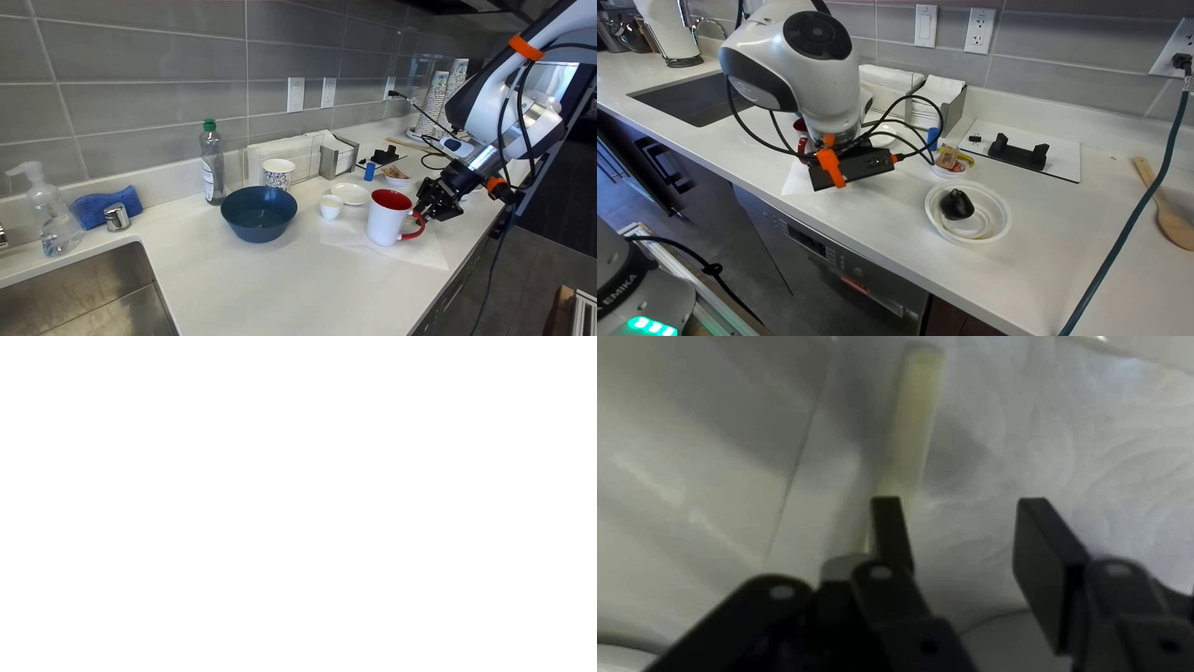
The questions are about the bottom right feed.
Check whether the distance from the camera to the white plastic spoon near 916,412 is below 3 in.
No.
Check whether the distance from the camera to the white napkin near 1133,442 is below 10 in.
Yes.
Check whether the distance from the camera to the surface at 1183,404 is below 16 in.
Yes.
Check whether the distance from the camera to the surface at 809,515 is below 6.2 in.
No.
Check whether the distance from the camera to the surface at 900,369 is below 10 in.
Yes.
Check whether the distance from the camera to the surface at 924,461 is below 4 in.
No.
